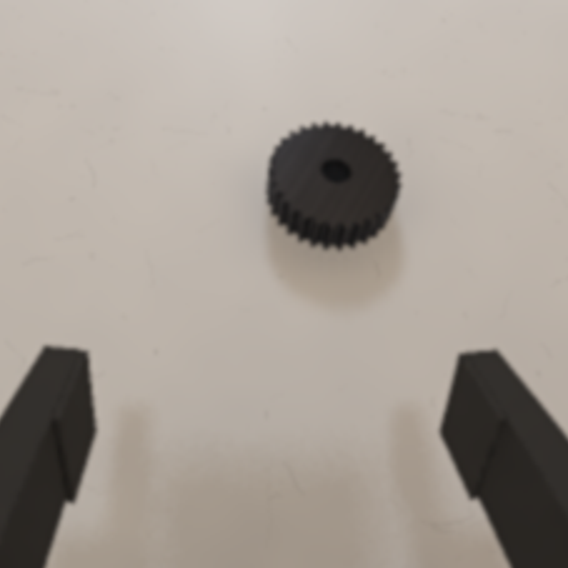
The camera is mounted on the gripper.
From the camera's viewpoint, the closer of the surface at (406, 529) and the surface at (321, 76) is the surface at (406, 529).
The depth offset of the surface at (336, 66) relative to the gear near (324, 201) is 0.053 meters.
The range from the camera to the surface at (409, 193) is 0.209 meters.
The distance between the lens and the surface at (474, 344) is 0.183 meters.
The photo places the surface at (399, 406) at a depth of 0.171 meters.
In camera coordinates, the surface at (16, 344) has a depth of 0.167 meters.
